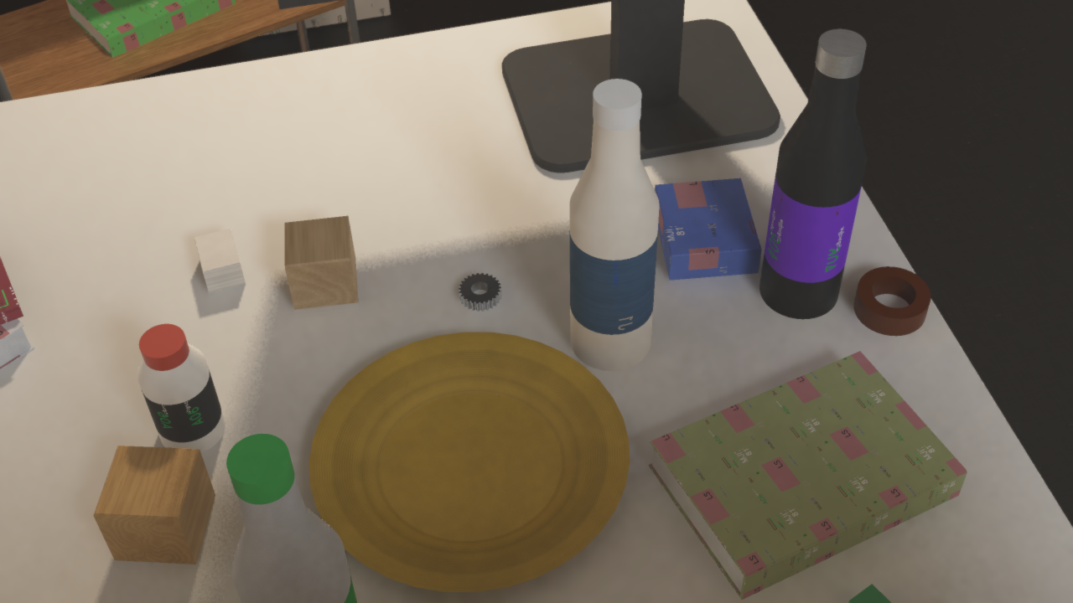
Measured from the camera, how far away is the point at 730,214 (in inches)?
41.07

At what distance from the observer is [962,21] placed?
2624 mm

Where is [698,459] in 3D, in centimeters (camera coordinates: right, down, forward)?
(10.7, 10.5, 88.5)

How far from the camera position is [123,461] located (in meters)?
0.861

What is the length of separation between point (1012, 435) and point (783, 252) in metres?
0.202

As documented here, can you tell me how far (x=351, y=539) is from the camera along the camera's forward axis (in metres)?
0.862

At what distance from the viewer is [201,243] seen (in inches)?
40.96

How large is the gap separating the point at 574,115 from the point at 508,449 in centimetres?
35.6

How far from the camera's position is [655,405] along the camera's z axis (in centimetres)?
95.1

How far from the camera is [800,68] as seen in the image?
2.535 metres

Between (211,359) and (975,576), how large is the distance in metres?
0.554

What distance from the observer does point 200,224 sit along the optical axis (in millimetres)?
1089

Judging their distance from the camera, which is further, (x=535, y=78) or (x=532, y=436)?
(x=535, y=78)

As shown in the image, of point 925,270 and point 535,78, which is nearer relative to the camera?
point 535,78

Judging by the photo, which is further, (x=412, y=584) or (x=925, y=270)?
(x=925, y=270)

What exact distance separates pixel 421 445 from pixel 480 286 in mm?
157

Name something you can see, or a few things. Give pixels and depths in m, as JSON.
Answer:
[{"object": "monitor", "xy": [650, 59], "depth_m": 1.123}, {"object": "bottle", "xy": [816, 187], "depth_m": 0.907}]

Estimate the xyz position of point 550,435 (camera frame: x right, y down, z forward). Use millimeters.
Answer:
(10, 93, 931)
